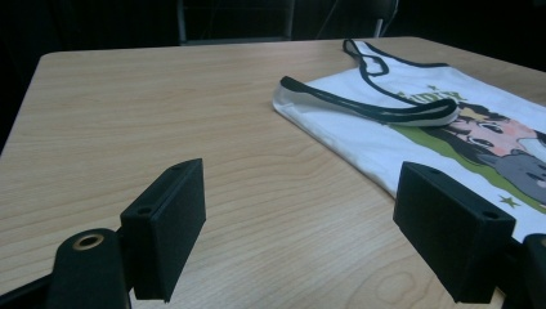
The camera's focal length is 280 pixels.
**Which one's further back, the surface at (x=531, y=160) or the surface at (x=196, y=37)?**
The surface at (x=196, y=37).

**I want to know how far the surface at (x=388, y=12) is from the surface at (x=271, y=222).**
56.9 inches.

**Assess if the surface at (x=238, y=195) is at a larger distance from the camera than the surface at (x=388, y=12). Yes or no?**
No.

